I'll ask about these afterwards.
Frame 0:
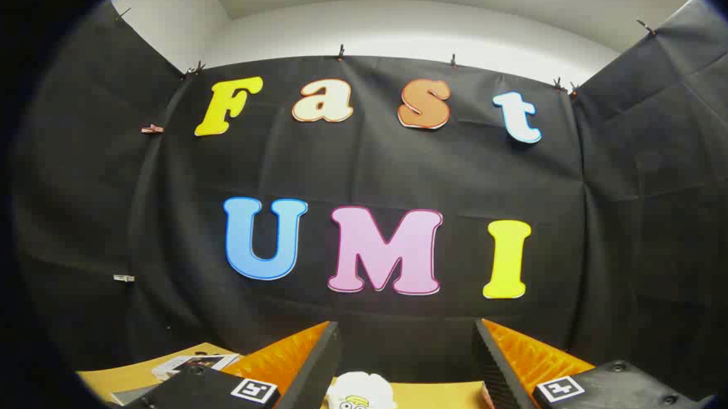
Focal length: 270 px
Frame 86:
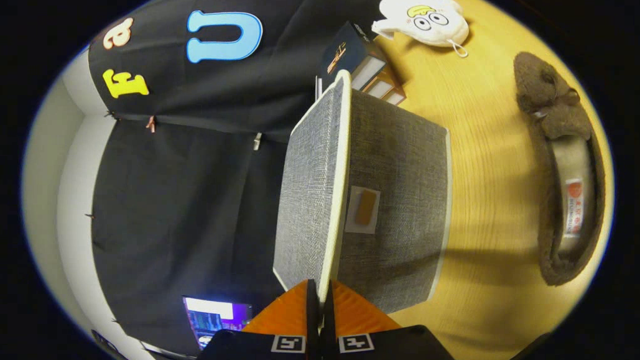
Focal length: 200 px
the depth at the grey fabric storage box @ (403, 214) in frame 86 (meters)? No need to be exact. Roughly 0.18 metres
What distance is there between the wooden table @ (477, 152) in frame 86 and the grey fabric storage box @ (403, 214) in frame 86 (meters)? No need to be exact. Roughly 0.15 metres
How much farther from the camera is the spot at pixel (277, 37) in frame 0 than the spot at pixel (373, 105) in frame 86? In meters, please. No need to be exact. 1.20 metres
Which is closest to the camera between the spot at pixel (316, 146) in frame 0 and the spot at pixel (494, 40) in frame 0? The spot at pixel (316, 146) in frame 0
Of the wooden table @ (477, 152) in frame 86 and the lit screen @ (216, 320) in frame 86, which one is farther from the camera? The lit screen
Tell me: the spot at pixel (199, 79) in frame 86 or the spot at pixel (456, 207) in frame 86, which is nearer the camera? The spot at pixel (456, 207) in frame 86
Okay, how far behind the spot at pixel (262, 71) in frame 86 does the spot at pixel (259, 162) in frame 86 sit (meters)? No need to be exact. Roughly 0.44 metres
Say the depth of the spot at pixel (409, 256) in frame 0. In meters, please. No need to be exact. Roughly 0.86 metres
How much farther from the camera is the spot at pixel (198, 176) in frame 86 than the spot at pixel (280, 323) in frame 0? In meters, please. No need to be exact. 0.20 metres
